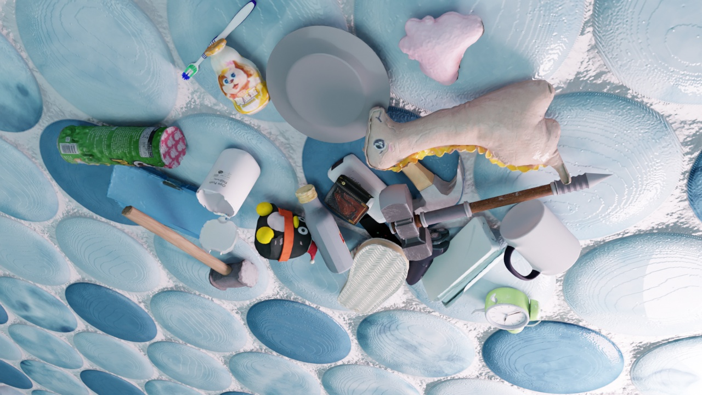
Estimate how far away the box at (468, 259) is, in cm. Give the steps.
Edge pixels: (491, 230), (429, 298)
Physical span parallel to the image plane: about 16.3 cm
Span in the image = sqrt((491 - 429)^2 + (298 - 230)^2) = 92 px
Focal length: about 500 px
Depth = focal length * physical span / span in the image = 500 * 16.3 / 92 = 88.6 cm
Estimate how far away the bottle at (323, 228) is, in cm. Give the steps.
Edge pixels: (303, 185), (343, 272)
Physical span parallel to the image plane: about 16.9 cm
Span in the image = sqrt((343 - 303)^2 + (272 - 185)^2) = 96 px
Depth = focal length * physical span / span in the image = 500 * 16.9 / 96 = 88.0 cm
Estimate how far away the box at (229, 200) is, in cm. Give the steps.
Edge pixels: (241, 149), (205, 250)
Physical span parallel to the image plane: about 18.2 cm
Span in the image = sqrt((241 - 205)^2 + (250 - 149)^2) = 107 px
Depth = focal length * physical span / span in the image = 500 * 18.2 / 107 = 85.0 cm
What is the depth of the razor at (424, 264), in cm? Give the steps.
Edge pixels: (444, 228), (410, 285)
Physical span parallel to the image plane: about 11.9 cm
Span in the image = sqrt((444 - 410)^2 + (285 - 228)^2) = 66 px
Depth = focal length * physical span / span in the image = 500 * 11.9 / 66 = 90.2 cm
